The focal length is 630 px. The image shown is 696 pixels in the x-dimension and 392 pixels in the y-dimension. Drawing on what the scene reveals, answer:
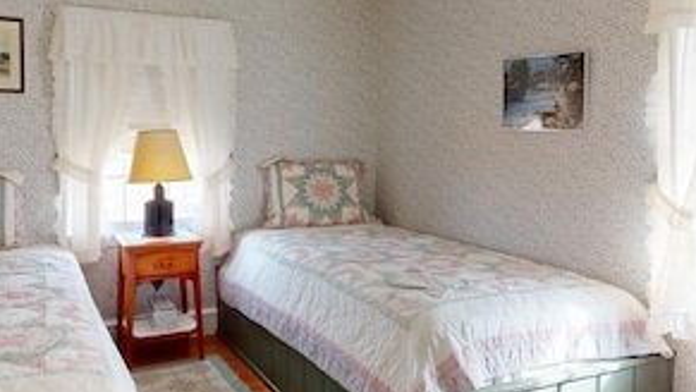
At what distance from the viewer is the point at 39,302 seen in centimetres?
221

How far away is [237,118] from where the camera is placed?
152 inches

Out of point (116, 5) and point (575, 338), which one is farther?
point (116, 5)

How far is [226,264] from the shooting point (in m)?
3.79

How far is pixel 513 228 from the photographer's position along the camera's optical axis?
3.21 meters

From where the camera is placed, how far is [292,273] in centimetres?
292

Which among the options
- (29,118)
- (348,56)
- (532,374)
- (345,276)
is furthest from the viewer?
(348,56)

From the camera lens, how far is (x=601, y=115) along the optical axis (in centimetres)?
272

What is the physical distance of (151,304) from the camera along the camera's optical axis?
378 cm

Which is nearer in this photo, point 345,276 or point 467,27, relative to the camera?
point 345,276

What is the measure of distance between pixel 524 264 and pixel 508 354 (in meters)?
0.86

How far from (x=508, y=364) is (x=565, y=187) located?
106cm

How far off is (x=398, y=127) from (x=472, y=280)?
5.75ft

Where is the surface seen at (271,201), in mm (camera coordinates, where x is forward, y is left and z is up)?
(3925, 494, -29)

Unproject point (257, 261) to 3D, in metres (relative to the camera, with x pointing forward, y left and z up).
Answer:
(3.33, 0.49, -0.34)

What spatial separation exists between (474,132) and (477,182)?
275mm

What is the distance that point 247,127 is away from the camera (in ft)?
12.8

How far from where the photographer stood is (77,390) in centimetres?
153

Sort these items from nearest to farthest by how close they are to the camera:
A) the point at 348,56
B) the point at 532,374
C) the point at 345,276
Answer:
the point at 532,374 → the point at 345,276 → the point at 348,56

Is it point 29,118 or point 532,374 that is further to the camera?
point 29,118

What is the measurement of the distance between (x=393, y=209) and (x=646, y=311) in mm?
1926

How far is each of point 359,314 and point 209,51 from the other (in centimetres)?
205

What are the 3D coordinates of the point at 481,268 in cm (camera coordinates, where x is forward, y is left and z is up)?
(280, -57, -31)
